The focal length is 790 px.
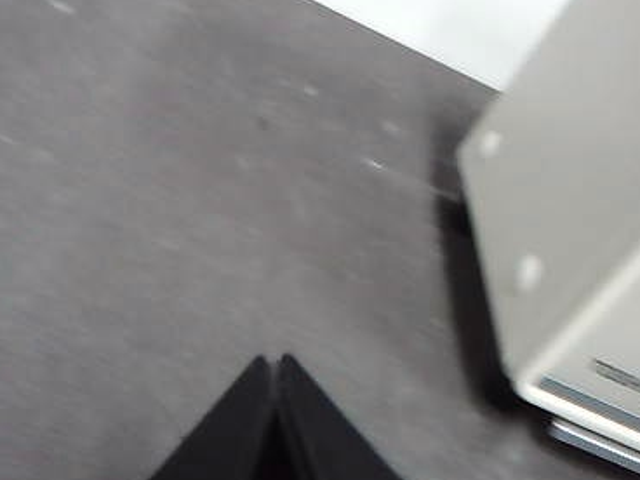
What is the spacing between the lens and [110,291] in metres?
0.306

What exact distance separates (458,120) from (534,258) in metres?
0.306

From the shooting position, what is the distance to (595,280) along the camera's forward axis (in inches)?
12.13

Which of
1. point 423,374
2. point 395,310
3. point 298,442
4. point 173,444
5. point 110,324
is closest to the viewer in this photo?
point 298,442

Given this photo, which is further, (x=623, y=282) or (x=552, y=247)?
(x=552, y=247)

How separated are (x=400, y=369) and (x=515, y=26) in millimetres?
470

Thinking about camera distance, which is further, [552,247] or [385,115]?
[385,115]

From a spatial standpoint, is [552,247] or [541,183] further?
[541,183]

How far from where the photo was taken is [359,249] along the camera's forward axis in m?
0.419

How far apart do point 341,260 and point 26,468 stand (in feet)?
0.662

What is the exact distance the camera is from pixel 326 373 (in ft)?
1.087

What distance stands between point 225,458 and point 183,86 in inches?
15.76

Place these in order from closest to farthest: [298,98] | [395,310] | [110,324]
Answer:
[110,324], [395,310], [298,98]

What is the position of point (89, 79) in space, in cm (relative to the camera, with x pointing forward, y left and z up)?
(41.9, 12.5, 8.8)

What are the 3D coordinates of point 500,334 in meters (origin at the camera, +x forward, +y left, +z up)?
(0.357, -0.079, -0.041)

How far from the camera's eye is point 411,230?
461mm

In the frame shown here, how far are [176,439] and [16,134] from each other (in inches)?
6.60

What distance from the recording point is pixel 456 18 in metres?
0.721

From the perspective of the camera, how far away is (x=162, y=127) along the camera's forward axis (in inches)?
16.43

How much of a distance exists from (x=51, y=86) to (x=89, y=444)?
0.214m

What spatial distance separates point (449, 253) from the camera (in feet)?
1.516

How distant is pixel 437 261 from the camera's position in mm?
448

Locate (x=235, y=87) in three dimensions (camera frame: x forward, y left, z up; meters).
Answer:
(0.498, 0.054, 0.098)
